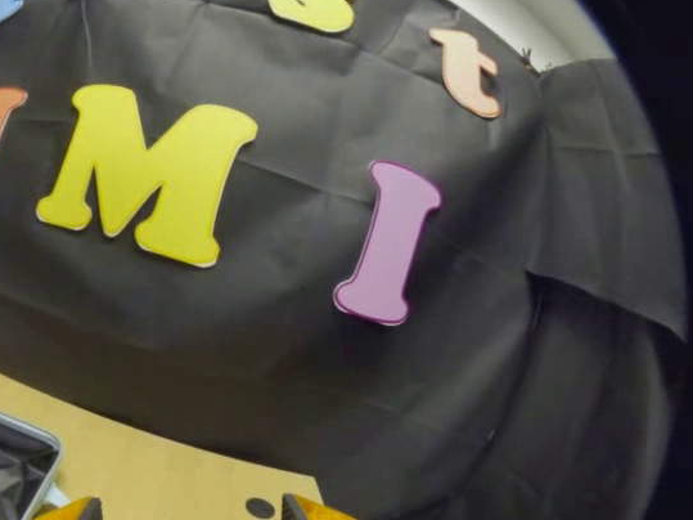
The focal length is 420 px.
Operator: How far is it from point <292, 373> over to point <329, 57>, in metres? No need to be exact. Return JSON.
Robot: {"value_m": 0.74}
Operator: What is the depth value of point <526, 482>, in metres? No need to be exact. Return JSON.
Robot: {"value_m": 0.79}
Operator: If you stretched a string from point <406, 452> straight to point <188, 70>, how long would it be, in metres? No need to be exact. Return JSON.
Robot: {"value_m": 1.01}
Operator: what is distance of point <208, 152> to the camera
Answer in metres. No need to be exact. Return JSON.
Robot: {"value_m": 0.75}
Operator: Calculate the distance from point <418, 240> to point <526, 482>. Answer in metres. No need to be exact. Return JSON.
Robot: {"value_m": 0.64}
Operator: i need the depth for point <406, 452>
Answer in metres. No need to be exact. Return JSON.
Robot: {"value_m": 0.85}
